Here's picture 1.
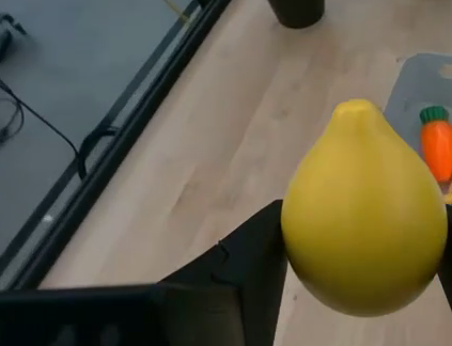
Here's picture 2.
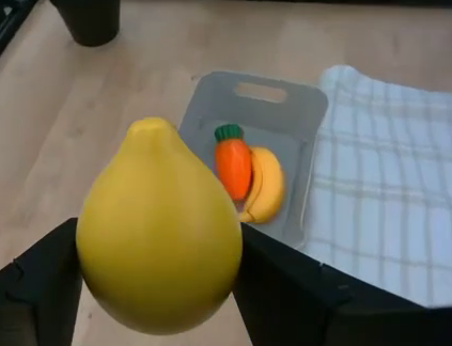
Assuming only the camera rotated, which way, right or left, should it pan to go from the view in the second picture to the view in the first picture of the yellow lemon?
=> left
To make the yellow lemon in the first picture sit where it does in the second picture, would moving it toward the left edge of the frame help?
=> yes
